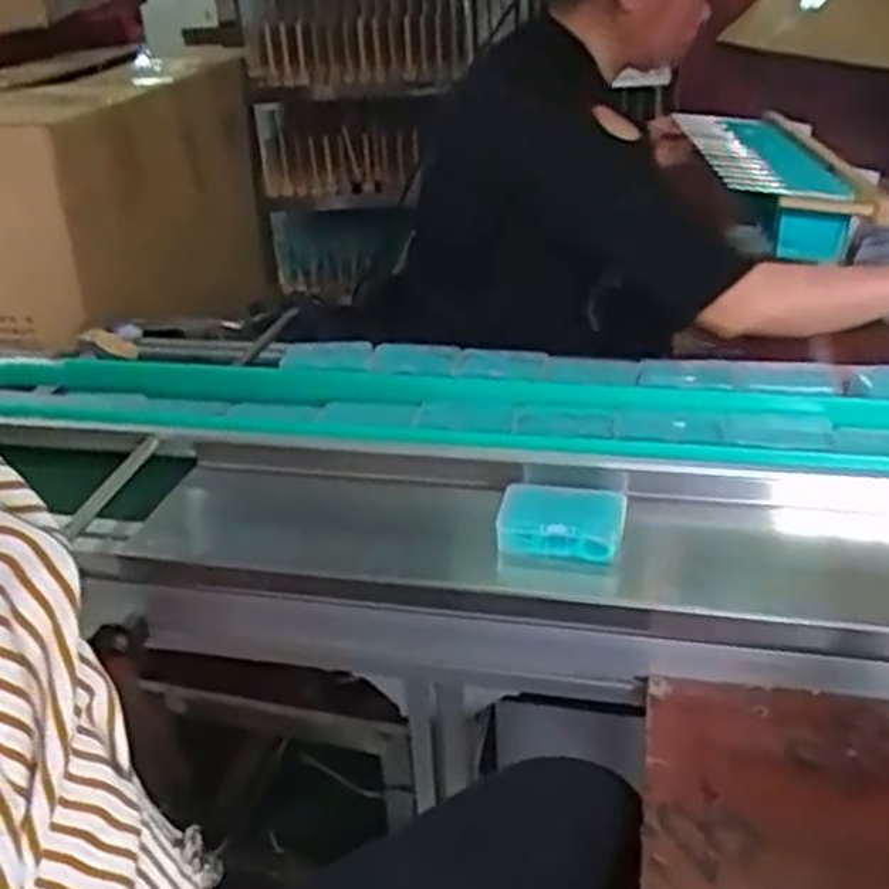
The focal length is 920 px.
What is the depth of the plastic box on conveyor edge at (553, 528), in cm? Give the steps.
Edges: (495, 519), (623, 531)
Physical span ≈ 8.6 cm
Apparent span = √((623 − 495)² + (531 − 519)²) = 129 px
Depth = focal length × physical span / apparent span = 920 × 8.6 / 129 = 61.3 cm
